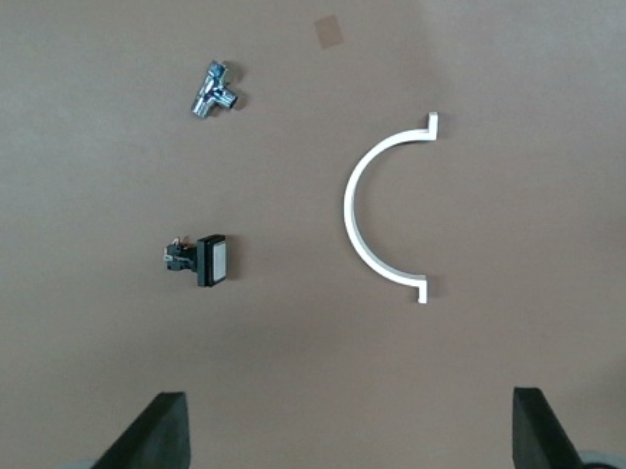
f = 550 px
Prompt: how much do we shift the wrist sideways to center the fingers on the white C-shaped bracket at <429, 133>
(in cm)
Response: Should be 5.2 centimeters to the right.

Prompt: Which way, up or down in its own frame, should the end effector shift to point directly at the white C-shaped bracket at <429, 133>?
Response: Move up.

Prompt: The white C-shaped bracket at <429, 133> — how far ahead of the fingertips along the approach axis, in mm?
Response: 404 millimeters.

